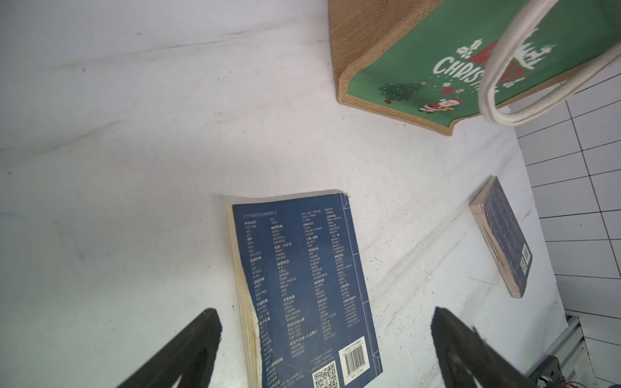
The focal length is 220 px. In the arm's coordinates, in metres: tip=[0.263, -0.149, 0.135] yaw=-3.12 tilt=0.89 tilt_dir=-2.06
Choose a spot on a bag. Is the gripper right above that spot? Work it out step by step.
Bag: pixel (412, 50)
Where the gripper would land: (258, 292)
Error right in the picture ≈ 0.110 m
Error up in the picture ≈ 0.209 m
Picture right, in the arm's axes = (cos(yaw), sin(yaw)) = (cos(-3.12), sin(-3.12)) = (-1.000, -0.022)
Picture up, in the arm's axes = (-sin(yaw), cos(yaw)) = (0.022, -1.000)
Move = error right × picture right + error up × picture up = 0.110 × (-1.000, -0.022) + 0.209 × (0.022, -1.000) = (-0.105, -0.211) m
Goal = tip + move = (0.263, -0.149) + (-0.105, -0.211) = (0.158, -0.360) m
Distance to move = √((-0.105)² + (-0.211)²) = 0.236 m
Lined up (within 0.02 m)? 0.236 ≥ 0.02, so no
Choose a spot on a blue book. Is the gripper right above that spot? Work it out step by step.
Blue book: pixel (307, 319)
Where the gripper would land: (258, 292)
Error right in the picture ≈ 0.046 m
Error up in the picture ≈ -0.025 m
Picture right, in the arm's axes = (cos(yaw), sin(yaw)) = (cos(-3.12), sin(-3.12)) = (-1.000, -0.022)
Picture up, in the arm's axes = (-sin(yaw), cos(yaw)) = (0.022, -1.000)
Move = error right × picture right + error up × picture up = 0.046 × (-1.000, -0.022) + (-0.025) × (0.022, -1.000) = (-0.047, 0.024) m
Goal = tip + move = (0.263, -0.149) + (-0.047, 0.024) = (0.216, -0.125) m
Distance to move = √((-0.047)² + 0.024²) = 0.053 m
Lined up (within 0.02 m)? 0.053 ≥ 0.02, so no
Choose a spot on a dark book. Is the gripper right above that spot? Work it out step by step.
Dark book: pixel (490, 206)
Where the gripper would land: (258, 292)
Error right in the picture ≈ 0.407 m
Error up in the picture ≈ 0.112 m
Picture right, in the arm's axes = (cos(yaw), sin(yaw)) = (cos(-3.12), sin(-3.12)) = (-1.000, -0.022)
Picture up, in the arm's axes = (-sin(yaw), cos(yaw)) = (0.022, -1.000)
Move = error right × picture right + error up × picture up = 0.407 × (-1.000, -0.022) + 0.112 × (0.022, -1.000) = (-0.405, -0.121) m
Goal = tip + move = (0.263, -0.149) + (-0.405, -0.121) = (-0.142, -0.270) m
Distance to move = √((-0.405)² + (-0.121)²) = 0.423 m
Lined up (within 0.02 m)? 0.423 ≥ 0.02, so no
